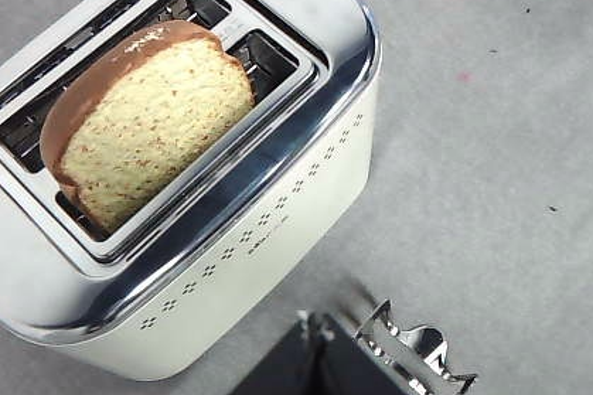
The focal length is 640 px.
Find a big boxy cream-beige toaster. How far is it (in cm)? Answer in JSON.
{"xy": [263, 220], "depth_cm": 35.0}
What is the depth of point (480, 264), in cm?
48.6
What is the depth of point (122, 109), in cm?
29.1
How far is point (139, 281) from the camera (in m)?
0.31
